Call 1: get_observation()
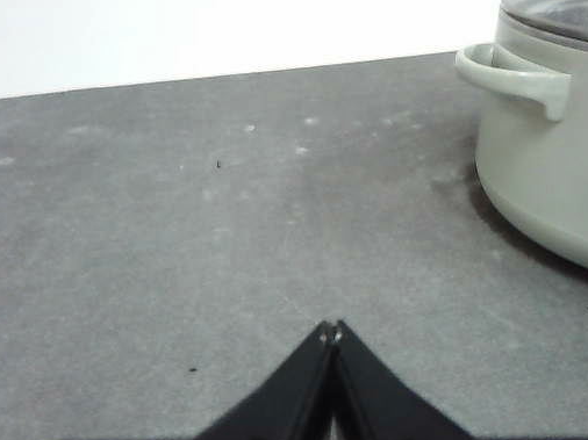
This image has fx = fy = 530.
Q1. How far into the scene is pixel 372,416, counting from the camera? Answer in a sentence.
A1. The depth is 8.3 cm.

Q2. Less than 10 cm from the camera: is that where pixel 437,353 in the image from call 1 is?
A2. no

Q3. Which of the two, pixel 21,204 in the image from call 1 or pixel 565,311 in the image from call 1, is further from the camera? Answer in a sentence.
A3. The more distant is pixel 21,204 in the image from call 1.

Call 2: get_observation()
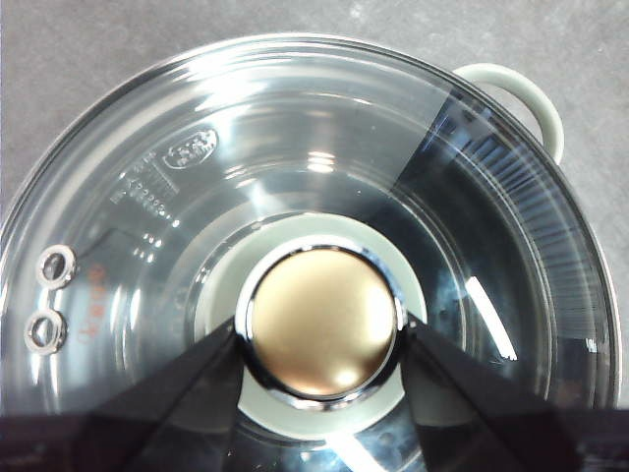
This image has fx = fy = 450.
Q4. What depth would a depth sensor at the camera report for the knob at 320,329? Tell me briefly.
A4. 10.8 cm.

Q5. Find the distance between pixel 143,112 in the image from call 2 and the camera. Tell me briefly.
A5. 15.2 cm or so.

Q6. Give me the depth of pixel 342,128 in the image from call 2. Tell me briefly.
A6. Looks like 16.8 cm.

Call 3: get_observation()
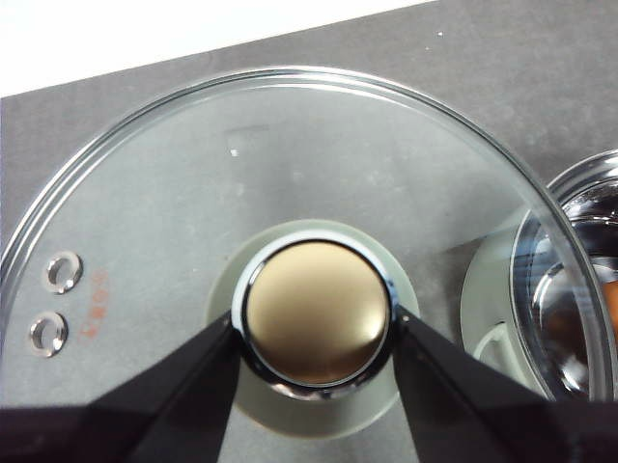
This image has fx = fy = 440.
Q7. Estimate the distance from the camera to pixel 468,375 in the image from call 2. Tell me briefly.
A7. Maybe 9.1 cm.

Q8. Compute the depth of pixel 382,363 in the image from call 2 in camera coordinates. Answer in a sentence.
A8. The depth is 10.7 cm.

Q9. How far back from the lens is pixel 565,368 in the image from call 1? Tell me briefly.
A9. About 25.2 cm.

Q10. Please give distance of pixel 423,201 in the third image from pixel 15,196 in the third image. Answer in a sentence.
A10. It's about 46.7 cm.

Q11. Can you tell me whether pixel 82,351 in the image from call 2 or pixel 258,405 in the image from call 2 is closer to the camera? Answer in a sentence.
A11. Pixel 258,405 in the image from call 2 sits closer.

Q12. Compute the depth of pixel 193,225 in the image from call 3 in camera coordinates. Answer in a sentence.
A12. It's roughly 48.9 cm from the lens.

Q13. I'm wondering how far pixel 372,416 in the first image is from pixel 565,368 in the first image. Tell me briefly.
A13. Just about 21.2 cm.

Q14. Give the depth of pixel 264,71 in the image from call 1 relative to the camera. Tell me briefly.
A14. About 71.7 cm.

